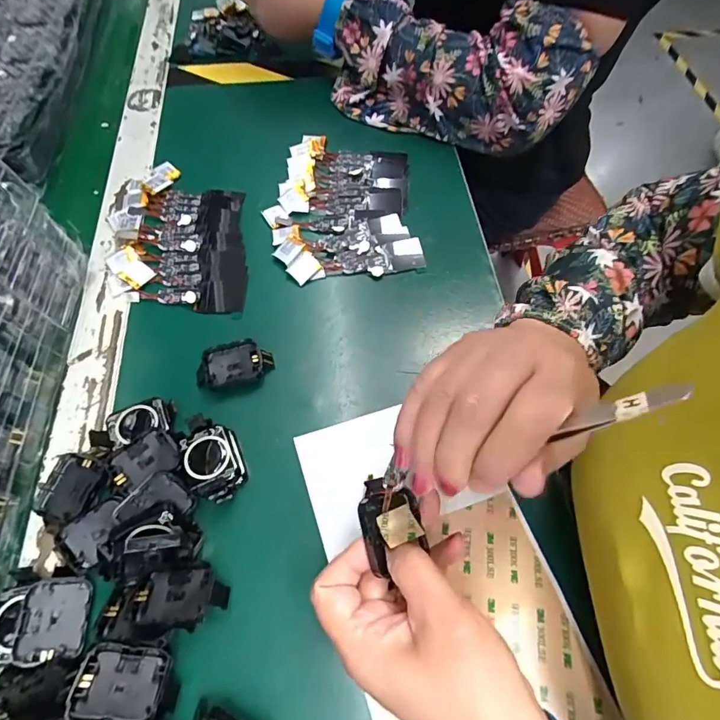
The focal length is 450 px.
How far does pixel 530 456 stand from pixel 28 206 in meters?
0.35

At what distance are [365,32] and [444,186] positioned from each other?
175 millimetres

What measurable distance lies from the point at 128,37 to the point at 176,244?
1.820 feet

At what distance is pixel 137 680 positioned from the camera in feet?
0.76

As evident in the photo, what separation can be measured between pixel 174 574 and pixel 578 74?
49.9 centimetres

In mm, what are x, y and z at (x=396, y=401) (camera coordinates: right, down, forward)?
(26, 30, 323)

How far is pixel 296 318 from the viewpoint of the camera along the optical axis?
1.157 feet

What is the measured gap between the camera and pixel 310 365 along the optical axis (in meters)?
0.34

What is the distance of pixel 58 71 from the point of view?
443 mm

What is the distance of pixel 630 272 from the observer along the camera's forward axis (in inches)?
11.08

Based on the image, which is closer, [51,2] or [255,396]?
[255,396]

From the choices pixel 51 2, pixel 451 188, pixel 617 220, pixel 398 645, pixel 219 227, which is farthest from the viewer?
pixel 51 2

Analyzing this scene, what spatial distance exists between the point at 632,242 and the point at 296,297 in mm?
245

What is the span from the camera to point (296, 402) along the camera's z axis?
12.70 inches

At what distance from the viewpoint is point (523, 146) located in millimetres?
444

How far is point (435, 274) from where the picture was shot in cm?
38.0

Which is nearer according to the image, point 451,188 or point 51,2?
point 451,188

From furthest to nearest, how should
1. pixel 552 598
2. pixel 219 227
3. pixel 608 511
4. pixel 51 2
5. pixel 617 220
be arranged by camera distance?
pixel 51 2 → pixel 219 227 → pixel 617 220 → pixel 552 598 → pixel 608 511

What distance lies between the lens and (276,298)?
14.35 inches

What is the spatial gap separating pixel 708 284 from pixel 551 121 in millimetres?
242

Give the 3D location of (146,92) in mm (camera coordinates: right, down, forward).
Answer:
(-237, -298, 503)

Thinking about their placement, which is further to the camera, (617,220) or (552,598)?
(617,220)

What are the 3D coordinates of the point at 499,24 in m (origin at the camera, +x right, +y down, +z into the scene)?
(0.123, -0.294, 0.394)
